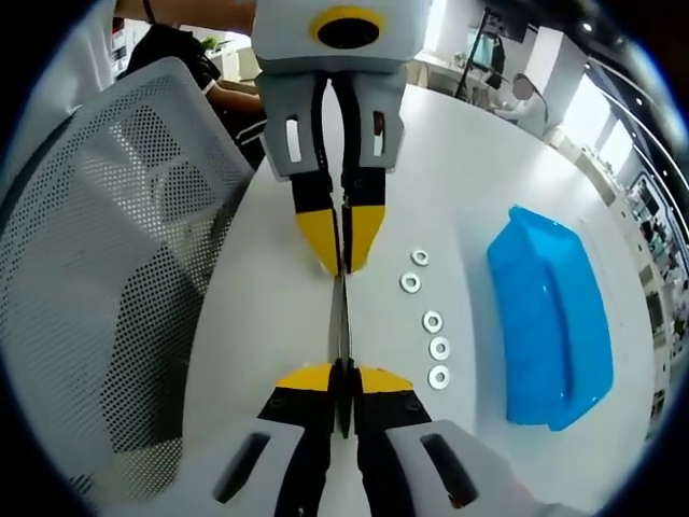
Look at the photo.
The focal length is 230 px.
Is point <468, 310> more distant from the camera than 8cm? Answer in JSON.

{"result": true}

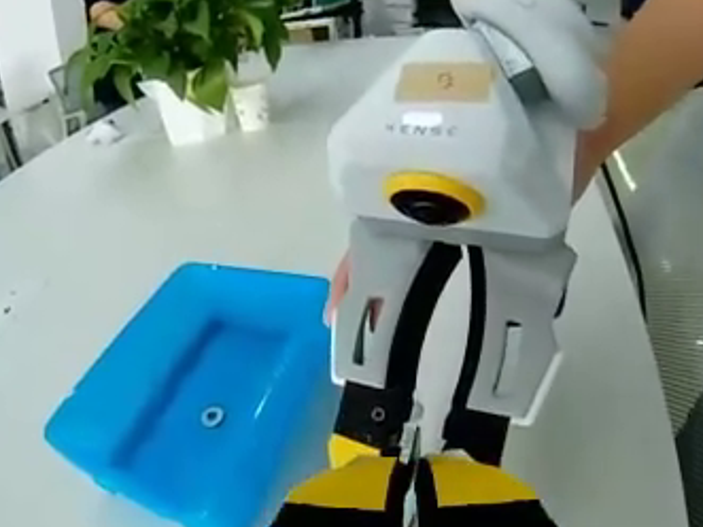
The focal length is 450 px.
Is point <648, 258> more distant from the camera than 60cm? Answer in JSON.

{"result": false}

